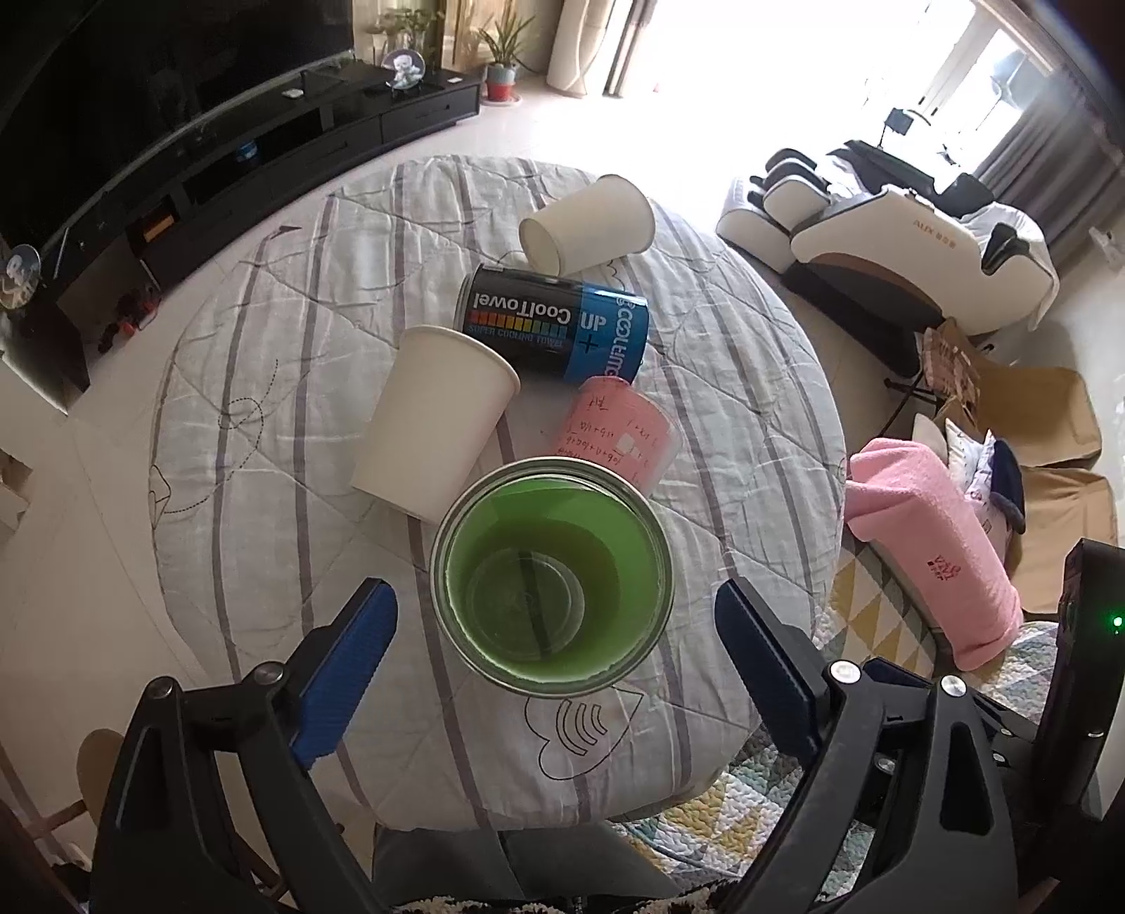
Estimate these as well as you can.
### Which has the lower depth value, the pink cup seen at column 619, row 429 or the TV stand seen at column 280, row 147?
The pink cup.

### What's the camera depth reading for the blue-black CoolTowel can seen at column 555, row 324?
Approximately 0.235 meters.

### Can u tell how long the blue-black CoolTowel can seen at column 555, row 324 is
Approximately 0.110 meters.

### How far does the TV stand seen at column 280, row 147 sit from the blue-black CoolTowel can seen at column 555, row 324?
Approximately 1.590 meters.

